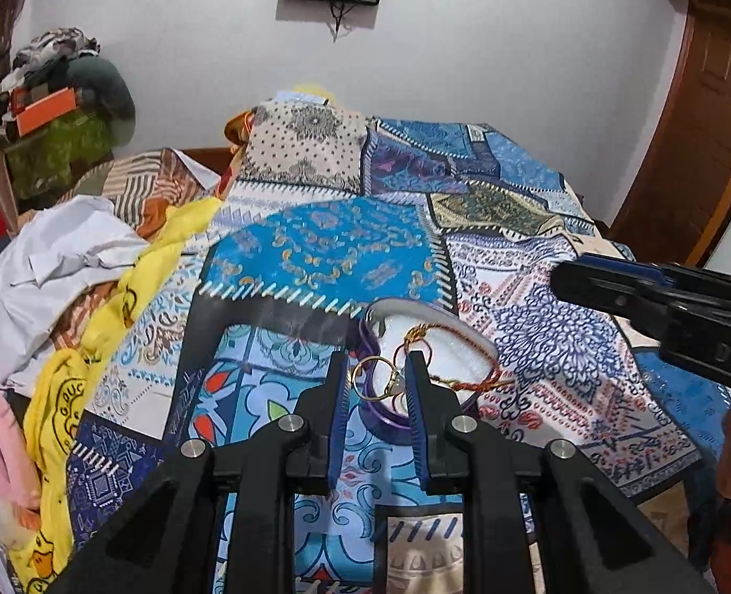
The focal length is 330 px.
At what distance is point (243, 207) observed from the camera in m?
0.470

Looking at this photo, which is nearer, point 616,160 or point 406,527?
point 406,527

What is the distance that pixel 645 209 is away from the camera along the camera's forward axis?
4.768 feet

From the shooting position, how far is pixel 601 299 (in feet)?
0.372

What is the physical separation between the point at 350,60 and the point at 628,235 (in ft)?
6.619

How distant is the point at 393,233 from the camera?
0.350 metres

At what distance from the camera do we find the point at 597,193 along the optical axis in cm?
170.6

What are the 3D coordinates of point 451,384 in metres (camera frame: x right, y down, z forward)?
(0.053, 0.054, 0.190)

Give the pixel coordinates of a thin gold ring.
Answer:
(371,379)

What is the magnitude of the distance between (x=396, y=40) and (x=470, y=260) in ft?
4.153

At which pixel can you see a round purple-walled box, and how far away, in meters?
(389, 421), 0.172 meters

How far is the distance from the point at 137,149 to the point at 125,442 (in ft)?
5.332

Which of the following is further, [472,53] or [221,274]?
[472,53]

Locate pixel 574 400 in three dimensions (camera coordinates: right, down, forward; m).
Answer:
(0.141, 0.073, 0.180)

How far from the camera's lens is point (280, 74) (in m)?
1.113

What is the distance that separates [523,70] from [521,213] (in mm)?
1257

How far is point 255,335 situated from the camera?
221 millimetres

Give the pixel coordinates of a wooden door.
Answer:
[711,114]

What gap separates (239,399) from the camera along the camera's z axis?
0.630 feet

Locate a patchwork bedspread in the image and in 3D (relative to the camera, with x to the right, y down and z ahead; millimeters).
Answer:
(325, 252), at (-37, -41, 296)

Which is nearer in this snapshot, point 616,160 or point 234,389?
point 234,389
